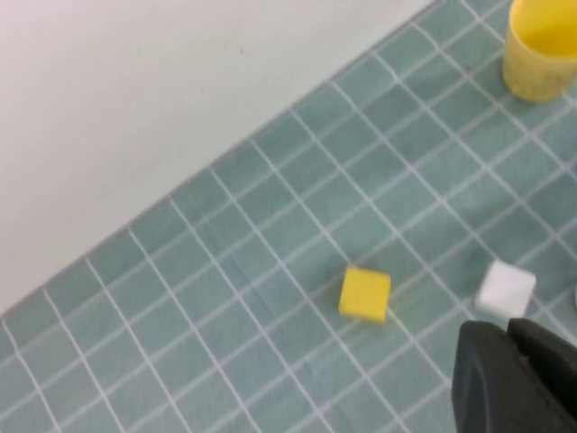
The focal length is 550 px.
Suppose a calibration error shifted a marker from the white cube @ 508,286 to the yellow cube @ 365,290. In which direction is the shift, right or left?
Left.
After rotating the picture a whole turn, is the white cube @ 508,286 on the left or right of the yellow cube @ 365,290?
Right.
